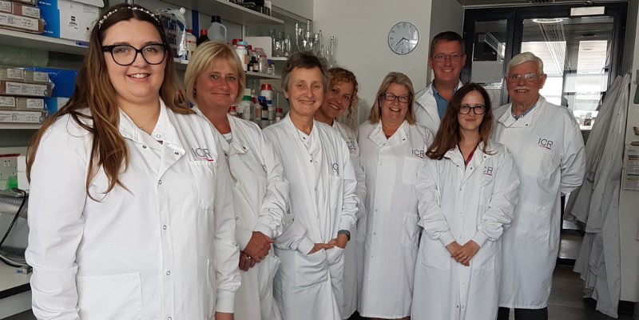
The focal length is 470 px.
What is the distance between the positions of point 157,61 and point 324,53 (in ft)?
10.4

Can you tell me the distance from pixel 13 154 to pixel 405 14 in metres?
3.02

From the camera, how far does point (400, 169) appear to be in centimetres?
247

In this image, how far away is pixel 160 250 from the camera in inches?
42.7

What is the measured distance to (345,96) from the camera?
264cm

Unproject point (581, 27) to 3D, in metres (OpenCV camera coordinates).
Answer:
(2.62, -1.32, 4.70)

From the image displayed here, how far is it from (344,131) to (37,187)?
1.80m

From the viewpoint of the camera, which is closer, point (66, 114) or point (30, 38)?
point (66, 114)

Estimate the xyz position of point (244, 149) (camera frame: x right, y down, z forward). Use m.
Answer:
(-0.28, -0.04, 1.75)

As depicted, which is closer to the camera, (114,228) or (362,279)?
(114,228)

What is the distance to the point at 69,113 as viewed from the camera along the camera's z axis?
1.04m

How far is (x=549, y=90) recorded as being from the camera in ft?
16.1

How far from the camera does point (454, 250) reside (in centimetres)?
219

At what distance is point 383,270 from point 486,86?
121 inches

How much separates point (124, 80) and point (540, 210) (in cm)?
207

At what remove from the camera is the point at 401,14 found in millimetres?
3936

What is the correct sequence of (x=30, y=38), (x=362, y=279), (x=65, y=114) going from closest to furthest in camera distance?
(x=65, y=114) < (x=30, y=38) < (x=362, y=279)

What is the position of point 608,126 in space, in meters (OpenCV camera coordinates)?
(2.16, -0.25, 3.51)

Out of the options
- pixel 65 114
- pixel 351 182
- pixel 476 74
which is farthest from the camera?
pixel 476 74

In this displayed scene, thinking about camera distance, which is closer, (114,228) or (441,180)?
(114,228)

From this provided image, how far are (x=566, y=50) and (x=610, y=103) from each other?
1580 mm

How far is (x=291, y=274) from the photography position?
6.45ft

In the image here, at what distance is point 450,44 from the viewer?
9.09ft
